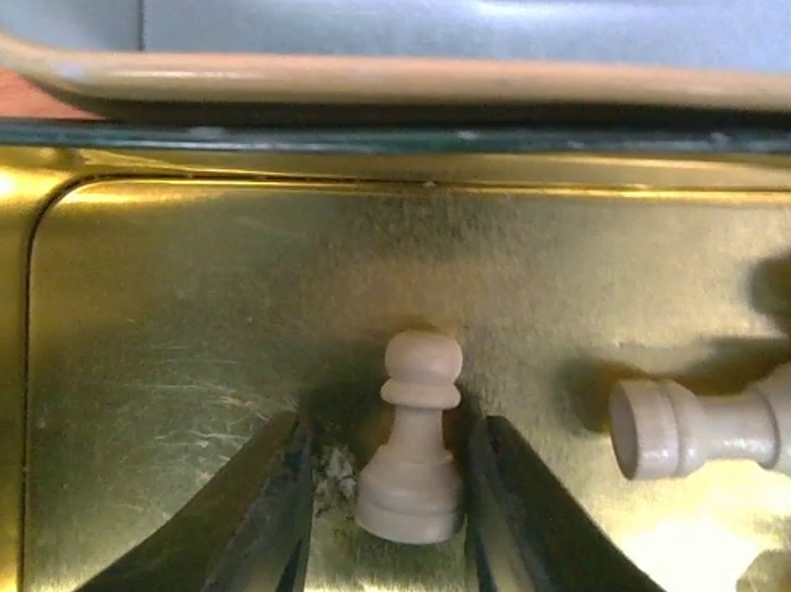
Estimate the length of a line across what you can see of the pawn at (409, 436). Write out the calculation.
Real size ~ 2.9 cm
Opposite edges: (409, 332), (409, 543)
Size in pixels = 543 - 332 = 211 px
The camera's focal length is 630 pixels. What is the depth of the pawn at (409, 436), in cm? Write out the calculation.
Depth = focal length * real size / size in pixels = 630 * 2.9 / 211 = 8.7 cm
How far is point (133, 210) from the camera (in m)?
0.100
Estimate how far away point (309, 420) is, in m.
0.099
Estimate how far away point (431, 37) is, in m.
0.100
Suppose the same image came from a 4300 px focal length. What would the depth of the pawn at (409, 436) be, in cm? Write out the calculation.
Depth = focal length * real size / size in pixels = 4300 * 2.9 / 211 = 59.1 cm
